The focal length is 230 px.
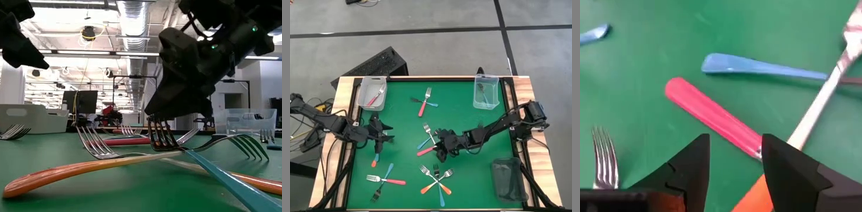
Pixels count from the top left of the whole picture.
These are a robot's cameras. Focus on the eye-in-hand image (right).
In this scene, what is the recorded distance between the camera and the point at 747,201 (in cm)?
13.7

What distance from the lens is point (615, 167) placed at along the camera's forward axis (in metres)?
0.185

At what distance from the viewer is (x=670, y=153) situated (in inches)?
6.83

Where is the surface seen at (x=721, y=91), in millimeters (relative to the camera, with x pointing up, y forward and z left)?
(11, 177, 0)

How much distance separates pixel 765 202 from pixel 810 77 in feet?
0.274

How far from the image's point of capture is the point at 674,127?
0.596 feet

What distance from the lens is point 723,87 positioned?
0.178 metres

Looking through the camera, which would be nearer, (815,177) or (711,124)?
(815,177)

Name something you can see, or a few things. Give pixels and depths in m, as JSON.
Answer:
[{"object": "orange handle", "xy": [748, 204], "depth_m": 0.136}, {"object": "pink-red handle", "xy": [713, 118], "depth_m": 0.163}]

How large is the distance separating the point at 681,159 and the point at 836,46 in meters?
0.133

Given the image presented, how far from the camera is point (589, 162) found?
20.3 cm

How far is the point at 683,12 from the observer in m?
0.233

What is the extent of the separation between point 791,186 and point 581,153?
0.206m

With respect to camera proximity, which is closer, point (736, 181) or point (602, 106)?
point (736, 181)

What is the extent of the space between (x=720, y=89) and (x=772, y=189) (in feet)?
0.329

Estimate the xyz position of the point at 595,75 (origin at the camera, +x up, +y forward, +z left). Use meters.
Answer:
(0.034, 0.251, 0.141)

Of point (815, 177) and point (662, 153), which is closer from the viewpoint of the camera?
point (815, 177)

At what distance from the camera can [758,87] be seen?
0.166 meters
